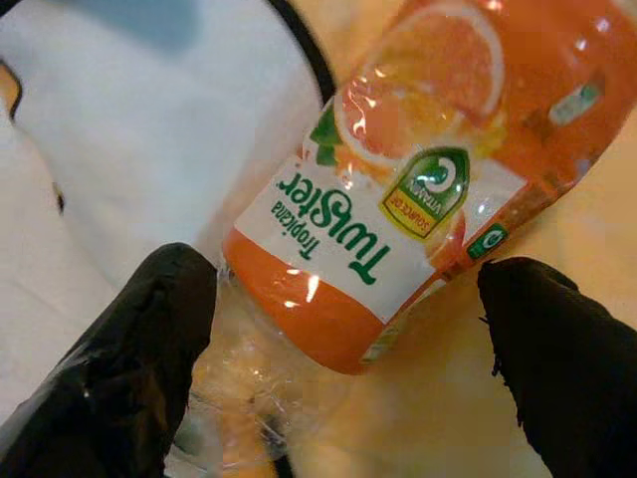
Q: What depth would a depth sensor at the camera report for pixel x=559, y=90, in centimetres?
A: 8 cm
Q: What's the depth of pixel x=291, y=209 in this frame, in centimetres?
A: 9 cm
Q: Measure how far pixel x=66, y=205 and the Tropicana Twister orange drink bottle located at x=399, y=200 are from each other. Use centimetres.
A: 13 cm
Q: Let me know the depth of pixel x=454, y=119. Use centimetres.
A: 8 cm
Q: Please determine how far apart pixel x=540, y=348 and pixel x=197, y=101 are. Use centimetres.
A: 12 cm
Q: More than 6 cm between the camera and the Tropicana Twister orange drink bottle located at x=399, y=200? Return a boolean.
A: true
Q: So how far away from us is pixel x=197, y=101 in this picture, in centimetres?
A: 13 cm
Q: Please tell me the depth of pixel x=274, y=379 as seen from the camera. Use centimetres.
A: 11 cm
